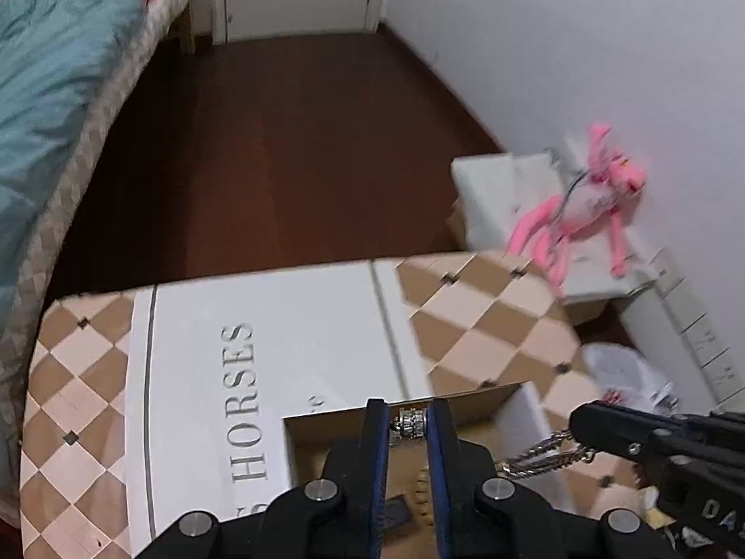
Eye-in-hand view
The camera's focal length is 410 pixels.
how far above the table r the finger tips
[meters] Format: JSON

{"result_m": 0.195}

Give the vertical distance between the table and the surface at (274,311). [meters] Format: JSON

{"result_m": 0.000}

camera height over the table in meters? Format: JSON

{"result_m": 0.320}

